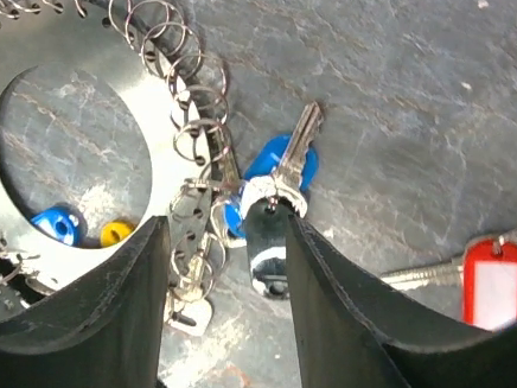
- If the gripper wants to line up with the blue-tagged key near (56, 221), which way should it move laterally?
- left
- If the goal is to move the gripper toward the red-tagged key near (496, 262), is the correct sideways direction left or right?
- right
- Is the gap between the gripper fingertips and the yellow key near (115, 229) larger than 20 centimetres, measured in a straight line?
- nope
